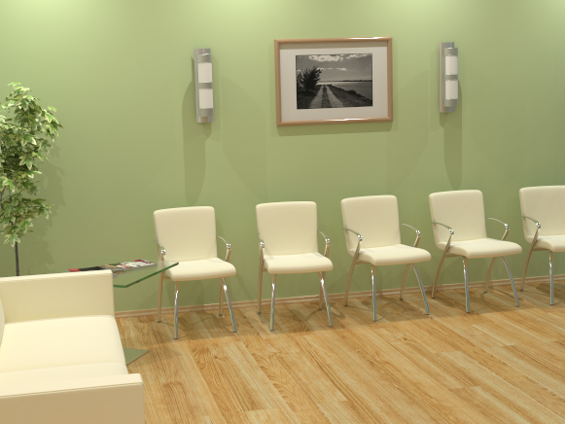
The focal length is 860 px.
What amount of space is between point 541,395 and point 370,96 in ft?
9.82

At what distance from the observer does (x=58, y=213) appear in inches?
262

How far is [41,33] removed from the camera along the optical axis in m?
6.44

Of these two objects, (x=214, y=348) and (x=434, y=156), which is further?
(x=434, y=156)

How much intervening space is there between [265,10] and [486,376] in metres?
3.30

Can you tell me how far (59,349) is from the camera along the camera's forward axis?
14.4ft

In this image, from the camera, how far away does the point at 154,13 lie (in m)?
6.64

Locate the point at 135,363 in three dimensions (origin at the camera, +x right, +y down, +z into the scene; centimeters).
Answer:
(-99, 102, 577)

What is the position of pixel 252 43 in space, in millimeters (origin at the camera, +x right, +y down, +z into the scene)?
(-242, -1349, 6860)

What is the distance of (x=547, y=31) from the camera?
7491 mm

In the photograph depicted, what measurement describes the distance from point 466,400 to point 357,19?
11.0 feet

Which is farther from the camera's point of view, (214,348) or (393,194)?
(393,194)

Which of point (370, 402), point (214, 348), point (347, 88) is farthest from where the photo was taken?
point (347, 88)

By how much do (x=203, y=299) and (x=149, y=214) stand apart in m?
0.84

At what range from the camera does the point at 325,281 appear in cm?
730

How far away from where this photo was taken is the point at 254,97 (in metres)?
6.93

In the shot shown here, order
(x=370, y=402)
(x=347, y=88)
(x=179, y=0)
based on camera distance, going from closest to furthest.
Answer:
(x=370, y=402)
(x=179, y=0)
(x=347, y=88)

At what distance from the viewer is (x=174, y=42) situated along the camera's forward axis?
22.0 ft

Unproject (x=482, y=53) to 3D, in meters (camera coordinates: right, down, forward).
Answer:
(1.69, -1.35, 7.37)

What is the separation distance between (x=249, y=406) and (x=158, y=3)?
3.30 meters

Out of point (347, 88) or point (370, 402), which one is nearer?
point (370, 402)

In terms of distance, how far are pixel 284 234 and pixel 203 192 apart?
74cm

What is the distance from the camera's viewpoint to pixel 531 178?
765 centimetres
